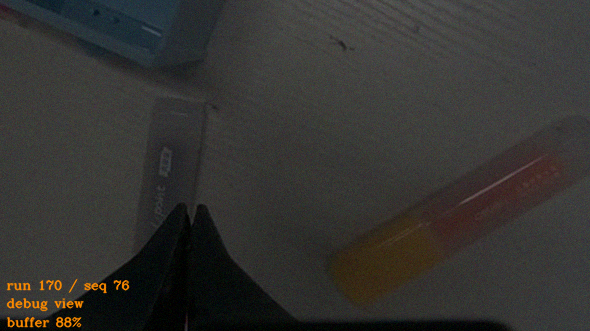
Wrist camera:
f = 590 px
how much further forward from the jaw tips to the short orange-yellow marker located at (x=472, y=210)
5.0cm.
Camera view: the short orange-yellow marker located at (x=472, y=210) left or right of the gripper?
Right.
